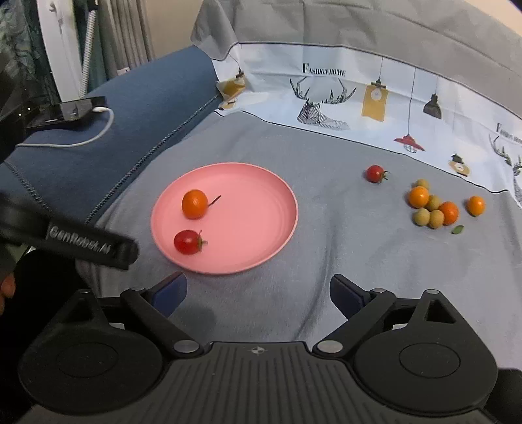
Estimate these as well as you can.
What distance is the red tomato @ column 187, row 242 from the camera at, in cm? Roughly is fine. 29 cm
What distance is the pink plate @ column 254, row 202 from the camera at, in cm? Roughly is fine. 36 cm
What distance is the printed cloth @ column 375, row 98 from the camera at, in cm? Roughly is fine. 53 cm
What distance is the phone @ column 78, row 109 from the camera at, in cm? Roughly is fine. 27 cm
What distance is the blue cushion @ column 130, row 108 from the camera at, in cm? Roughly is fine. 35 cm
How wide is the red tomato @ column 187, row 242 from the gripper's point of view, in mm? 36 mm
